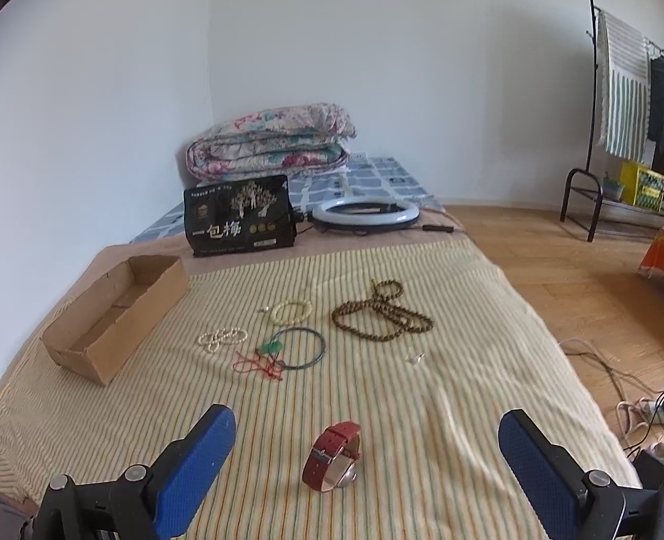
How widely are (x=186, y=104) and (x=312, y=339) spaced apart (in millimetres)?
1474

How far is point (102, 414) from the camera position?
294 millimetres

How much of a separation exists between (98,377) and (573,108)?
2.54 meters

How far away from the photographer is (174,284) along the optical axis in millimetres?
491

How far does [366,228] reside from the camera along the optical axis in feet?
2.16

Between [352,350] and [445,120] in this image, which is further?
[445,120]

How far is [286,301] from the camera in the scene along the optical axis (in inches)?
18.18

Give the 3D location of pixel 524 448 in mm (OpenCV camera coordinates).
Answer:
(57, 52, 71)

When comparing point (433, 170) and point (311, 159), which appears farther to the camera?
point (433, 170)

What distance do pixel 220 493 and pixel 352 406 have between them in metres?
0.15

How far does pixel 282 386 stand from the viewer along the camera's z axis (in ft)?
1.06

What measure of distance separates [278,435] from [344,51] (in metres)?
1.84

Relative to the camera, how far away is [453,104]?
1590mm

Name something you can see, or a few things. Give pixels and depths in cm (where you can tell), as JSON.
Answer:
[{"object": "striped blanket", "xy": [387, 420], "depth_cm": 27.0}, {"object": "black snack bag", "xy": [237, 215], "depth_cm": 63.5}, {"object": "ring light", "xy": [364, 212]}, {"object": "clothes rack", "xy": [641, 105]}, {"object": "empty cardboard box", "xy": [113, 311], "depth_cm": 49.0}, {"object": "green bangle", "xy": [305, 348]}]

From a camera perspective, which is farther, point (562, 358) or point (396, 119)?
point (396, 119)

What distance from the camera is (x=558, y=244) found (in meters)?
1.35

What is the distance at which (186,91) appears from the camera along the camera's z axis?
1.28 metres

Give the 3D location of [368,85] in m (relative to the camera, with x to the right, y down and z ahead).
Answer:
(0.173, -1.046, 1.570)
